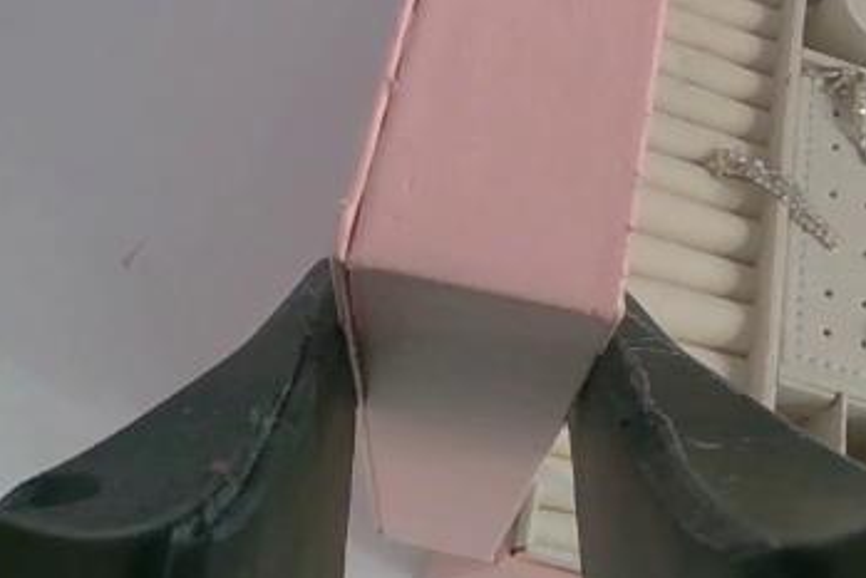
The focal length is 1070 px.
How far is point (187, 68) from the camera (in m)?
0.362
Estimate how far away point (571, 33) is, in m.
0.107
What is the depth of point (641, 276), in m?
0.297
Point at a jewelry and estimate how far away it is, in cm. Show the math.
Position in the image: (730, 162)
Endpoints: (715, 151), (835, 231)
Span in the image = √((835 − 715)² + (231 − 151)²) = 144 px
True span ≈ 4.2 cm
Depth = focal length × true span ÷ span in the image = 1070 × 4.2 ÷ 144 = 31.2 cm
